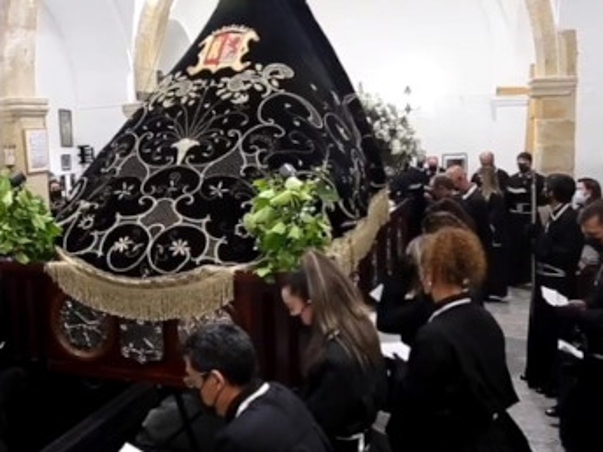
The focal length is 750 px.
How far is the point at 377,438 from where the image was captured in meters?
2.70

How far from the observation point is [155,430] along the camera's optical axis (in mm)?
4675

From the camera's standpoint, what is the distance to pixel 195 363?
2.02m

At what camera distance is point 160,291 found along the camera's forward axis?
326 cm

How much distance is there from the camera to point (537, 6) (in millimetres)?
10056

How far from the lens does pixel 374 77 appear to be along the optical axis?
14.3 m

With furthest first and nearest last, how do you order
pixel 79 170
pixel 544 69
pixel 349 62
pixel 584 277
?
pixel 349 62 → pixel 79 170 → pixel 544 69 → pixel 584 277

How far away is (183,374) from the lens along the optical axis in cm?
347

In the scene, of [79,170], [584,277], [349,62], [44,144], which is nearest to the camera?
[584,277]

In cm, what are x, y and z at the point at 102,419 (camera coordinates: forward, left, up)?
(340, 92, -89)

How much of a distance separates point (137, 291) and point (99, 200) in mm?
751

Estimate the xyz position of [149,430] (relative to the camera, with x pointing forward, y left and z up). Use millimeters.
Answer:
(4670, 961, -1290)

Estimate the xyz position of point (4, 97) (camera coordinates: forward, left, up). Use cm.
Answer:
(706, 288, 125)

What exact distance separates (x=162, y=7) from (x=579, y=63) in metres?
5.82

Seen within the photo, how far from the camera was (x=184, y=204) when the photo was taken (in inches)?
141

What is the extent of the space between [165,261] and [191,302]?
25 cm

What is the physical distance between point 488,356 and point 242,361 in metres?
0.98

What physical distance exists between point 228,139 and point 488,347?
6.08ft

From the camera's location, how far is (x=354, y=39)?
14.2 m

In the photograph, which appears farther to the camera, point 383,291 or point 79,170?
point 79,170

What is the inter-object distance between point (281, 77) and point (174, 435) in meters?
2.15

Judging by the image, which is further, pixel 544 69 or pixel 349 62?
pixel 349 62

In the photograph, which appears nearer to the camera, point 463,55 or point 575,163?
point 575,163
